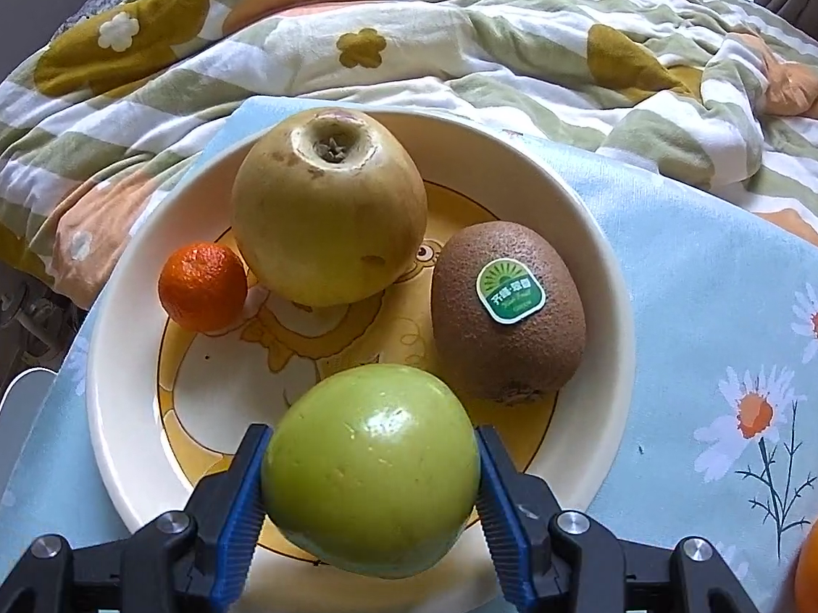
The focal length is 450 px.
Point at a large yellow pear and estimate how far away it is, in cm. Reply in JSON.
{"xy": [328, 207], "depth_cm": 12.9}
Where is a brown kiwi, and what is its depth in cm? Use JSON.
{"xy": [506, 312], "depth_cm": 12.3}
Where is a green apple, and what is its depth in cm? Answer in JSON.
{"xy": [372, 472], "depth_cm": 8.8}
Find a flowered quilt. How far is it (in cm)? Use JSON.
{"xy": [440, 19], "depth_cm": 47.5}
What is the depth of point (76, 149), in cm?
53.6
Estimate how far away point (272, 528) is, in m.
0.145
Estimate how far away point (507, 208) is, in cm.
16.6
